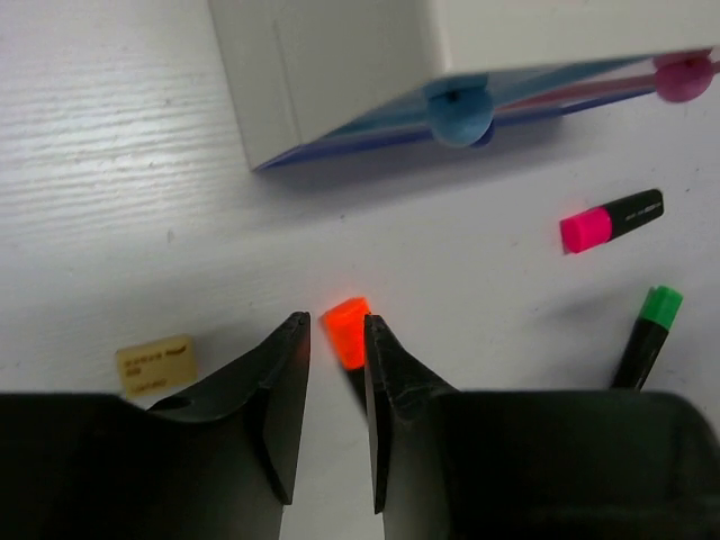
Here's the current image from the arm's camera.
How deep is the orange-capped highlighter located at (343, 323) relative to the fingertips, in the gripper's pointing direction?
Around 1.9 in.
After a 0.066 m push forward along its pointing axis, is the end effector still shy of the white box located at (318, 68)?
No.
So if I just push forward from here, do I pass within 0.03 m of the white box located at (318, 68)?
No.
